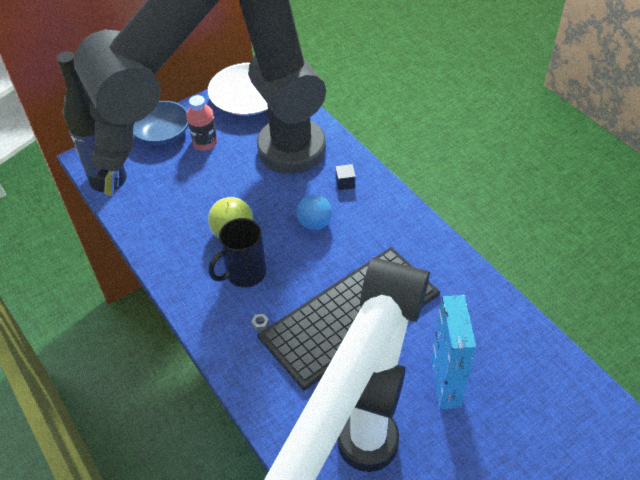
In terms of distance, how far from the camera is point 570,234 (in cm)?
228.2

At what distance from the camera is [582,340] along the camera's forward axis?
2045 mm

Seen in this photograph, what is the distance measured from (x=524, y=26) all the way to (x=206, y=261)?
2065 mm

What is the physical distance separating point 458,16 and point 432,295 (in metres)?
2.001

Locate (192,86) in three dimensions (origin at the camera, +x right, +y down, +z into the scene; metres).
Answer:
(-0.310, -0.373, 1.824)

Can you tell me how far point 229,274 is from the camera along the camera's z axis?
133.0 cm

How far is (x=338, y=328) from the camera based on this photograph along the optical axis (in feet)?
4.152

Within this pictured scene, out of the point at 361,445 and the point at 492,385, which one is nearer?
the point at 361,445

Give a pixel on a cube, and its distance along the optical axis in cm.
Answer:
(345,177), 146.5 cm

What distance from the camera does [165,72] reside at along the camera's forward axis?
5.742 ft

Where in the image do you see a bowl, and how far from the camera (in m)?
(162, 124), 1.621 m

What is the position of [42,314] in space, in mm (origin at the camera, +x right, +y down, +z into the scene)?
(-792, 213, 2145)

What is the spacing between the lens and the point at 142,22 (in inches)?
46.26

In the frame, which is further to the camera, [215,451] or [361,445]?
[215,451]

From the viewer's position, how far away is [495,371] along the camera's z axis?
1.225 m

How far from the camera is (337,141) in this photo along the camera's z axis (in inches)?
62.18

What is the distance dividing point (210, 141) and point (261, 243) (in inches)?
14.27

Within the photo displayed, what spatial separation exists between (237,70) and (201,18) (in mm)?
496

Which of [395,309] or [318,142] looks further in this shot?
[318,142]
